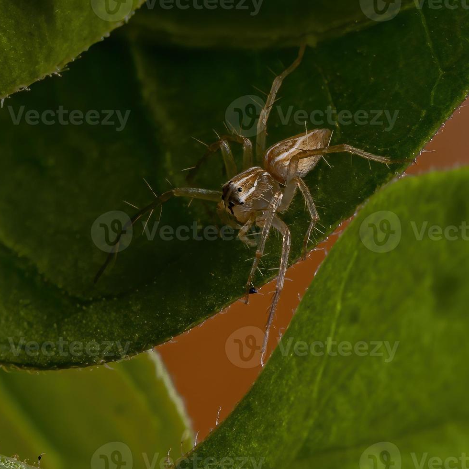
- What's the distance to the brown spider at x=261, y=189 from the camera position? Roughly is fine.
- 6cm
